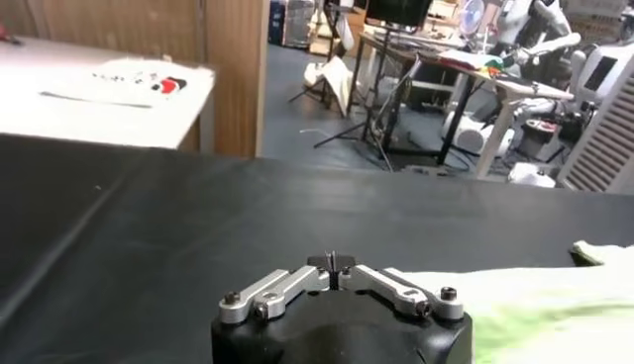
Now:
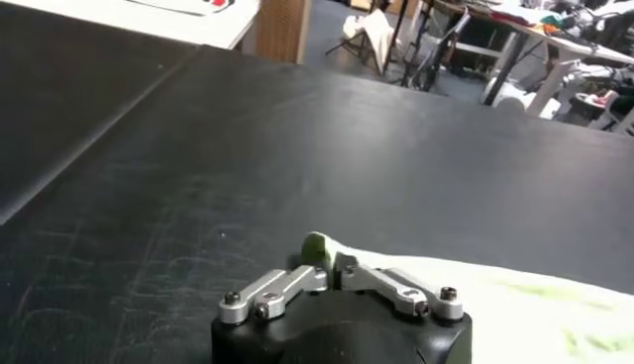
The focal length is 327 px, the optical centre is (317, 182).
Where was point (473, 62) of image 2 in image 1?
[430, 98]
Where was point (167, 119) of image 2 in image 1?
[102, 265]
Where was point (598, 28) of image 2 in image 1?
[534, 62]
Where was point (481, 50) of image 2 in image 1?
[436, 86]
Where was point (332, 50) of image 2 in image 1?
[295, 98]
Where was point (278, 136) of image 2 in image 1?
[232, 267]
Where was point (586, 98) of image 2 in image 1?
[536, 124]
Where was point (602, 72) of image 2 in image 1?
[546, 105]
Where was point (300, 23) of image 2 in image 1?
[257, 94]
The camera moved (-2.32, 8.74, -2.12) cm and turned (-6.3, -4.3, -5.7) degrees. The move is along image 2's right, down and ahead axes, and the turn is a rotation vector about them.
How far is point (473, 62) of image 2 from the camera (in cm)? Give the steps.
In image 1: (430, 98)
Lens distortion: small
Corrected for the turn = (430, 98) rotated by (6.3, 4.3, 5.7) degrees = (473, 69)
Shift in y = 69 - 62 = 7 px, too small to triangulate
Estimated depth ≈ 367.3 cm
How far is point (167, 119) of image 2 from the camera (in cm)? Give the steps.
In image 1: (102, 265)
Lens distortion: small
Corrected for the turn = (102, 265) rotated by (6.3, 4.3, 5.7) degrees = (134, 206)
Shift in y = 206 - 119 = 87 px
Pixels from centre = 206 - 182 = 24 px
Depth = (focal length * move down - pixels from centre * move ahead) / shift = (327 * 8.74 - 24 * (-2.12)) / 87 = (2857.98 - (-50.88)) / 87 = 2908.86 / 87 = 33.4 cm
